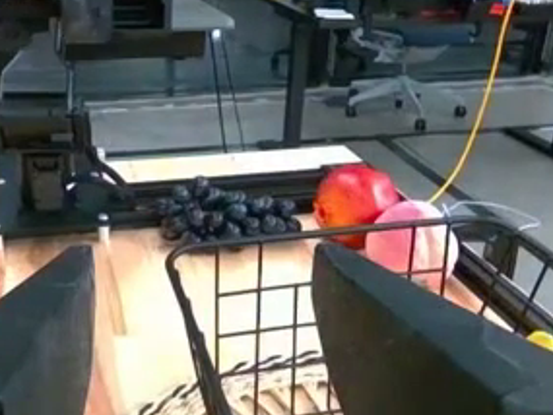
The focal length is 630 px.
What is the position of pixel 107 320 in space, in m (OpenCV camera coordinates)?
(-0.137, 0.093, 0.501)

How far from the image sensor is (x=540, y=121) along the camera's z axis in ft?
12.016

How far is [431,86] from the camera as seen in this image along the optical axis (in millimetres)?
3807

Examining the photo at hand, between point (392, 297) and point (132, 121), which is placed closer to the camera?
point (392, 297)

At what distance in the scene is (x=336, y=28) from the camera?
7.807 ft

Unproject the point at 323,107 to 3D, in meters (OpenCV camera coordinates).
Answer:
(0.253, -0.581, 3.707)

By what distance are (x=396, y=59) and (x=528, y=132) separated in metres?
0.787

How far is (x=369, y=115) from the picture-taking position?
3623 millimetres

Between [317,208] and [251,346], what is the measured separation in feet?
0.624

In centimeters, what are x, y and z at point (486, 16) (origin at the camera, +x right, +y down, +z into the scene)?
(73.0, -68.6, 236.1)

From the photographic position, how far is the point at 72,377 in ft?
0.273

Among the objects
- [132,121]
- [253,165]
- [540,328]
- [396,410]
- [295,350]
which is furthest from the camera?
[132,121]

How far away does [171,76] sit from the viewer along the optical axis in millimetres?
3665

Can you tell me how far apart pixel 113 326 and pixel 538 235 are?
2.312 meters

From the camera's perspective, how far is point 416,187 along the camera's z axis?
2848 mm

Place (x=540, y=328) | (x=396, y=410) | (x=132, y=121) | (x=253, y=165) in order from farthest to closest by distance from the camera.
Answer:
(x=132, y=121) → (x=253, y=165) → (x=540, y=328) → (x=396, y=410)

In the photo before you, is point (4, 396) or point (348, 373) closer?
point (4, 396)

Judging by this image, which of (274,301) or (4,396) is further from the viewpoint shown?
(274,301)

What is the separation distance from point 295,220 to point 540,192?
97.60 inches

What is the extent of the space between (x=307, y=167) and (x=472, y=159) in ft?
8.306

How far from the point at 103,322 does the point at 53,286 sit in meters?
0.437

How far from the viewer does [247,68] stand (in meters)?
3.792

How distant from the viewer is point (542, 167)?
314.7cm
